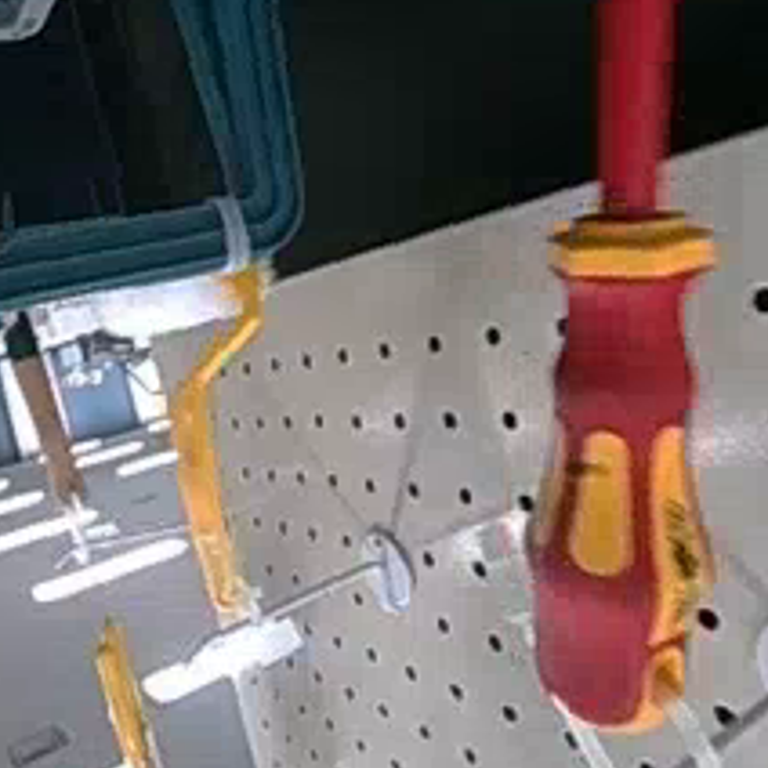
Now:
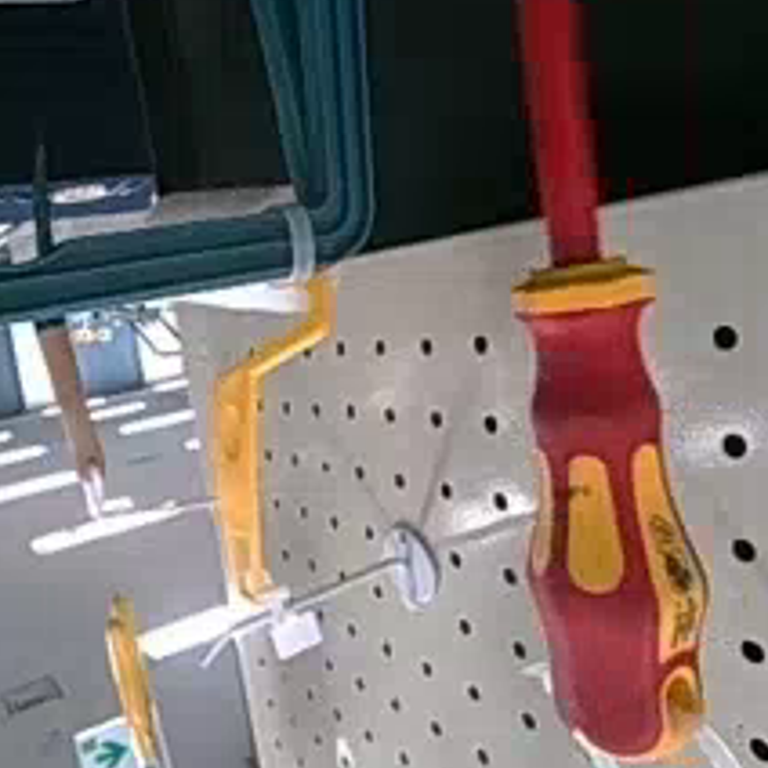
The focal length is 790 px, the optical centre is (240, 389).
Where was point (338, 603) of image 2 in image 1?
[322, 614]
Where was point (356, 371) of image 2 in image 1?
[321, 380]
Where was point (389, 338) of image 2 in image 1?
[351, 346]
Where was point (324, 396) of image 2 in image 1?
[293, 408]
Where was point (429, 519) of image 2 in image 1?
[400, 521]
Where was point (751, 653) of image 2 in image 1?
[706, 620]
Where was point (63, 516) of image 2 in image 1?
[62, 562]
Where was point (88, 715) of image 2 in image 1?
[96, 763]
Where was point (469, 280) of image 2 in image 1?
[423, 282]
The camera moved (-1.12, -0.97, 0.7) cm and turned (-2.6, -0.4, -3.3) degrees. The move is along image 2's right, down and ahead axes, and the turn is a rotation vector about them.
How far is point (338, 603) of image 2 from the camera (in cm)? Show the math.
In image 1: (322, 614)
Lens distortion: small
Without the rotation = (322, 614) rotated by (2.6, 0.4, 3.3) degrees = (315, 580)
Disparity in x = 315 - 338 = -23 px
Pixels from centre = 315 - 240 = 75 px
Depth = (focal length * move right - pixels from centre * move ahead) / disparity = (790 * (-1.12) - 75 * 0.7) / (-23) = (-884.8 - 52.5) / (-23) = -937.3 / (-23) = 40.8 cm
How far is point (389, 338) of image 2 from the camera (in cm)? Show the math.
In image 1: (351, 346)
Lens distortion: small
Without the rotation = (351, 346) rotated by (2.6, 0.4, 3.3) degrees = (360, 317)
Disparity in x = 360 - 389 = -29 px
Pixels from centre = 360 - 240 = 120 px
Depth = (focal length * move right - pixels from centre * move ahead) / disparity = (790 * (-1.12) - 120 * 0.7) / (-29) = (-884.8 - 84) / (-29) = -968.8 / (-29) = 33.4 cm
